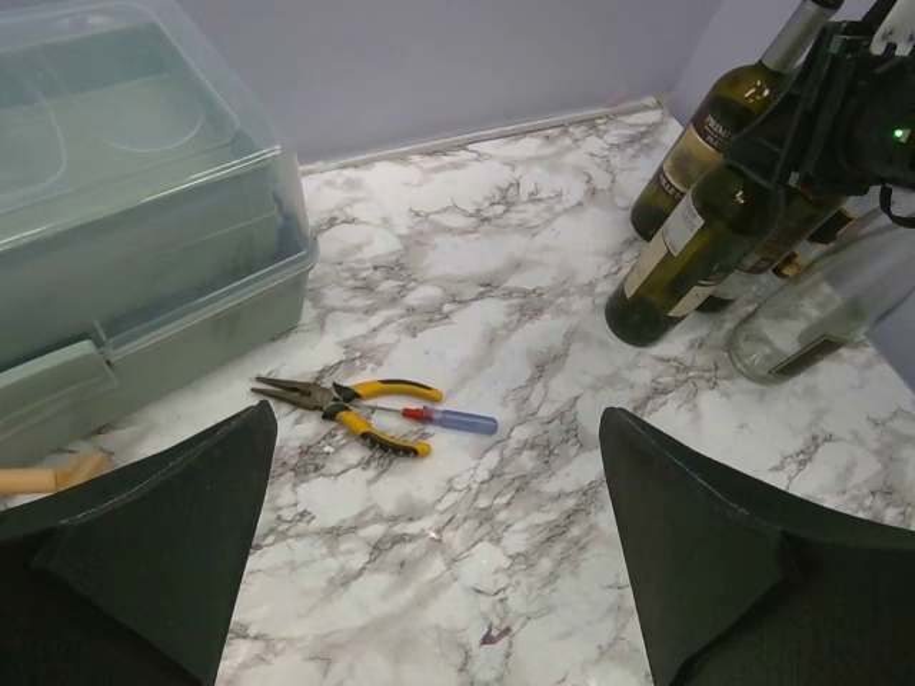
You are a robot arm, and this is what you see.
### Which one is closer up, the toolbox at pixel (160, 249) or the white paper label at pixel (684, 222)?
the toolbox

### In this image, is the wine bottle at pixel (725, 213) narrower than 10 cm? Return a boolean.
true

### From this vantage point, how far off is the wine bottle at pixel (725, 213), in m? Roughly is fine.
0.45 m

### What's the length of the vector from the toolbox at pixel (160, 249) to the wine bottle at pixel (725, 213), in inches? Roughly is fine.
16 in

